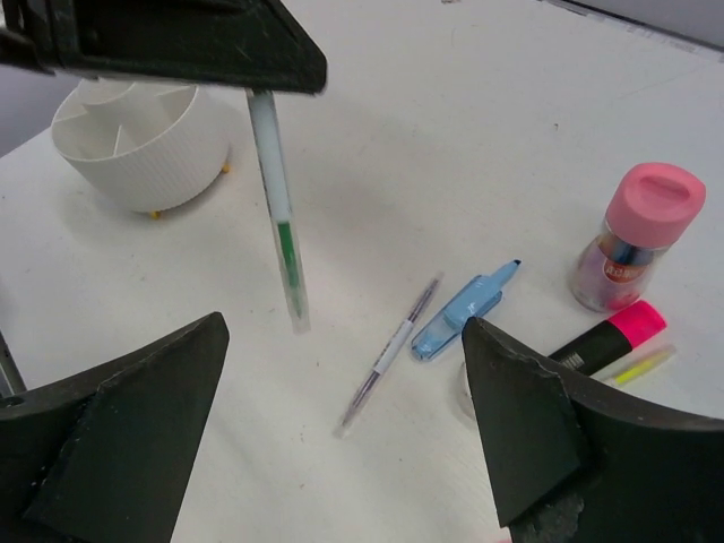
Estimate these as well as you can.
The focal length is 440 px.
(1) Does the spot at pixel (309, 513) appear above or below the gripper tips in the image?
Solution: Below.
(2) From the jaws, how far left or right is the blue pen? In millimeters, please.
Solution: Right: 99 millimeters.
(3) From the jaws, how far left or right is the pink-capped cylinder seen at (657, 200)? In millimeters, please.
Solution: Right: 165 millimeters.
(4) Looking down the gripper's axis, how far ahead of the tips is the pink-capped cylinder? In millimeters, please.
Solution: 101 millimeters.
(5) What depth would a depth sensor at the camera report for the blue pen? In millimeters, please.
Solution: 347 millimeters.
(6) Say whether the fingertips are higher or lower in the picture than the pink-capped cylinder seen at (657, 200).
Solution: Lower.
